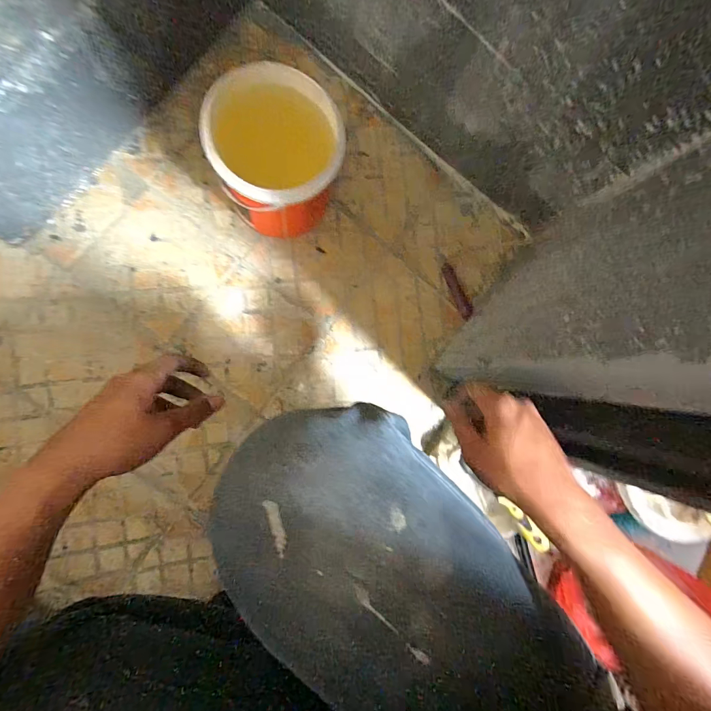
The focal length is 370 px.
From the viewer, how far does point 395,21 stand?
0.58m

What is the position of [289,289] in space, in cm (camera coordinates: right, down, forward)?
(-12.2, -12.4, 68.2)

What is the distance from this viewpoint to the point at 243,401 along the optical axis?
2.184 ft

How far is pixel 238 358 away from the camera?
0.66m

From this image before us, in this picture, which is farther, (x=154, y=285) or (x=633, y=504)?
(x=154, y=285)

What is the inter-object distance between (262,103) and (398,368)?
1.580 ft

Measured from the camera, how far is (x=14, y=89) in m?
0.45

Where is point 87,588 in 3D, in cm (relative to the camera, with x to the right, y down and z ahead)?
(-42.6, 37.0, 58.1)

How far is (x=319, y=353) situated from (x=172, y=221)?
349 millimetres

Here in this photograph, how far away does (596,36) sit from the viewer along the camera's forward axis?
426mm

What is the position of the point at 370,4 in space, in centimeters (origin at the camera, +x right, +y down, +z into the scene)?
(2.4, -55.8, 58.3)

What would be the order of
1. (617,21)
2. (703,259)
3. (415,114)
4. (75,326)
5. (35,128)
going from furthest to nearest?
1. (415,114)
2. (75,326)
3. (35,128)
4. (617,21)
5. (703,259)

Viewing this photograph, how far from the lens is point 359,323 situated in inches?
27.57

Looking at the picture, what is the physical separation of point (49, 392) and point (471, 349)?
0.71 metres

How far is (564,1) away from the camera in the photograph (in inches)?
16.51

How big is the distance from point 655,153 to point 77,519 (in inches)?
39.30

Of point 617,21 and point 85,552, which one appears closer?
point 617,21

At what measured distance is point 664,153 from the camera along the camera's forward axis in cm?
46.9

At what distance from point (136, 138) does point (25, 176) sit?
0.18 metres

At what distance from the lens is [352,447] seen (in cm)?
26.1

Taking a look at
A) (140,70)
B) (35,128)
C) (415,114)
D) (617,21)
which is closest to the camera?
(617,21)

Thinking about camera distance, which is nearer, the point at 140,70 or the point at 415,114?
the point at 140,70

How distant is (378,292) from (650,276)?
429mm
